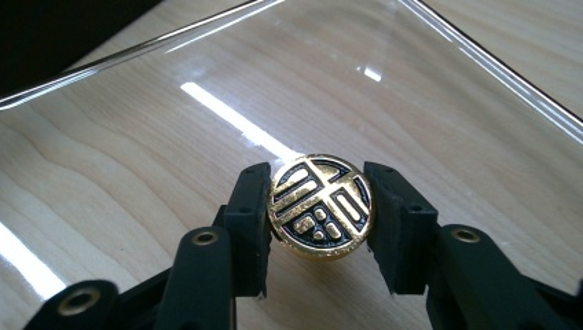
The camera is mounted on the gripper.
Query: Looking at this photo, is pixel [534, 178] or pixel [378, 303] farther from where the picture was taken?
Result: pixel [534, 178]
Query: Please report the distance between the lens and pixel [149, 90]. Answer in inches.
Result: 6.5
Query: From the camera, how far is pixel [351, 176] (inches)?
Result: 3.6
